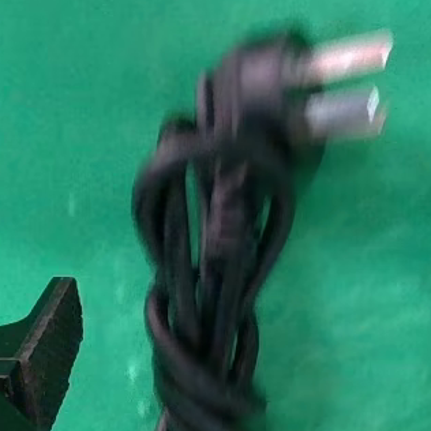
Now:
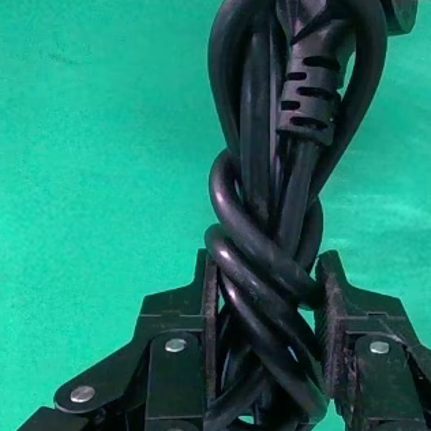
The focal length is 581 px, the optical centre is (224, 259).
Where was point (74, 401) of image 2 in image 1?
on the gripper
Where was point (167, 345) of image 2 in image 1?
on the gripper
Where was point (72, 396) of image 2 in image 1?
on the gripper
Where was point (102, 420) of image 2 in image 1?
on the gripper
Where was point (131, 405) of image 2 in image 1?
on the gripper
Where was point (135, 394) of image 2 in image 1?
on the gripper
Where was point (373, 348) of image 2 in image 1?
on the gripper
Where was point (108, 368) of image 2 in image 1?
on the gripper
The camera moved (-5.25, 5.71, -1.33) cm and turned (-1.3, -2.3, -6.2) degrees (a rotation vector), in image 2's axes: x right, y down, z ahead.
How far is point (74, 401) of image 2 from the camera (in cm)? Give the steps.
Match in image 1: it moves with the camera, so can't triangulate
Depth by eye ≈ 10.5 cm
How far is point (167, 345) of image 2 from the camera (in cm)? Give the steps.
Match in image 1: it moves with the camera, so can't triangulate
Depth by eye ≈ 11.8 cm
